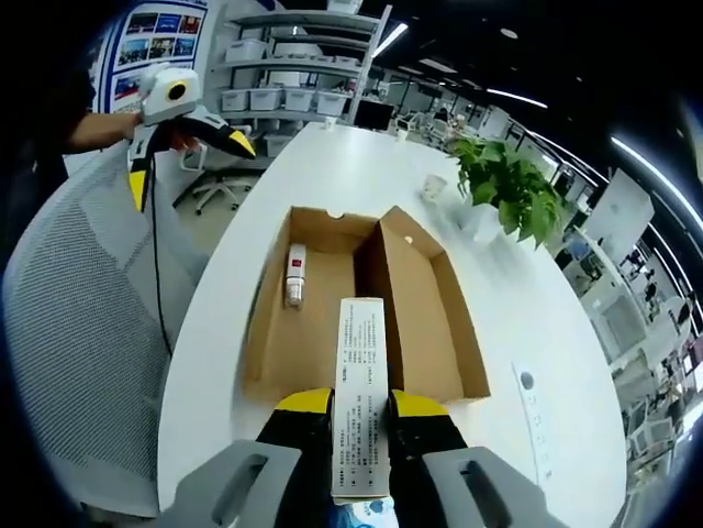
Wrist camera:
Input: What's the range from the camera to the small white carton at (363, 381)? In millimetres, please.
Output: 109 mm
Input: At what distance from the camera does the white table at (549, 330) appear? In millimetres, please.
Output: 459 mm
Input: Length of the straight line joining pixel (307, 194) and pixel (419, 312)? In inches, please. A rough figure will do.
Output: 17 in
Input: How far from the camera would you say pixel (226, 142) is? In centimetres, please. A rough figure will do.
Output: 22 cm
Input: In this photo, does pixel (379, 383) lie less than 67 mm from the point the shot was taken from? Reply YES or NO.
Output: NO
